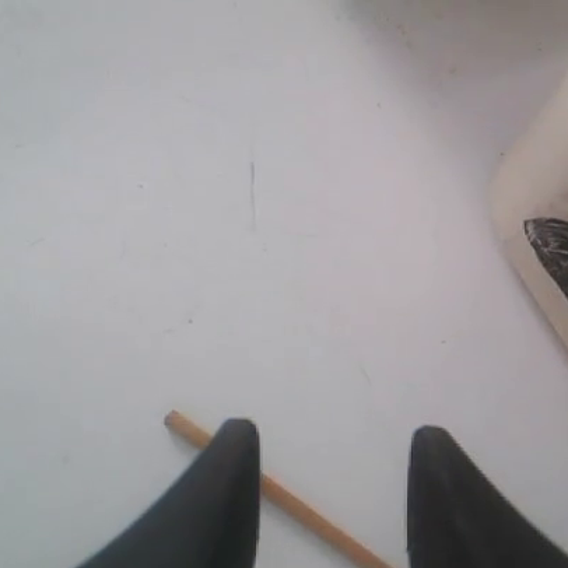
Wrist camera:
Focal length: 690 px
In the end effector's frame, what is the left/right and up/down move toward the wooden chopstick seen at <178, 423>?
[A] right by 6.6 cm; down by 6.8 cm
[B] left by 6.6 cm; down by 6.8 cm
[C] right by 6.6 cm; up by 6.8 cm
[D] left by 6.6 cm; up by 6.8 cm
[B] left by 6.6 cm; down by 6.8 cm
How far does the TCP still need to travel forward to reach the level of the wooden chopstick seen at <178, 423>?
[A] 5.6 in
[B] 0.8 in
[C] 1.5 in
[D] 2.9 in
[A] 5.6 in
